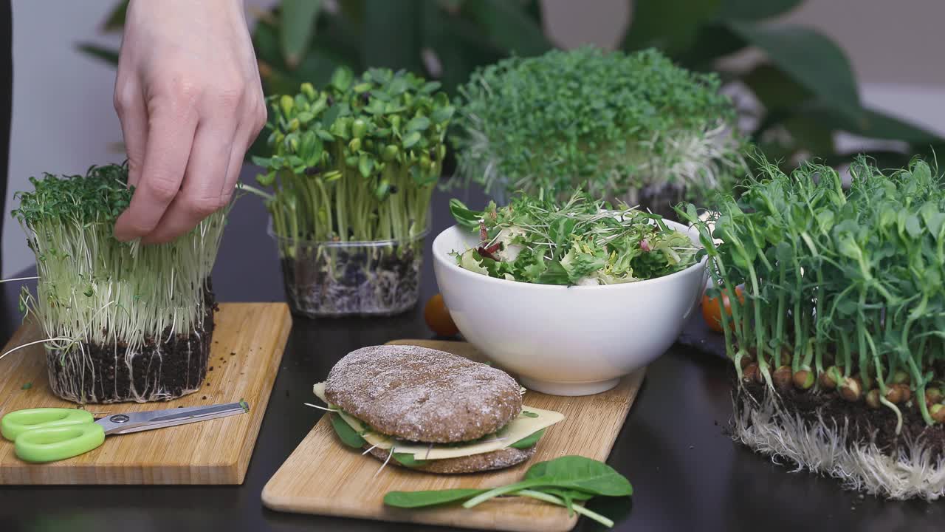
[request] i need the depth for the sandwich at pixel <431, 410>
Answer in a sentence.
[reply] It's about 0.752 m away.
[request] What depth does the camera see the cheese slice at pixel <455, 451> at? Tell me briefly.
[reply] 0.751 m.
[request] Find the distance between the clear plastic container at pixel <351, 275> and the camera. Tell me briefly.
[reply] Depth: 0.997 m.
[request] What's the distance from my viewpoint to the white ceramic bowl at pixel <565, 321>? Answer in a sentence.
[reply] The white ceramic bowl at pixel <565, 321> sits about 0.802 m away.
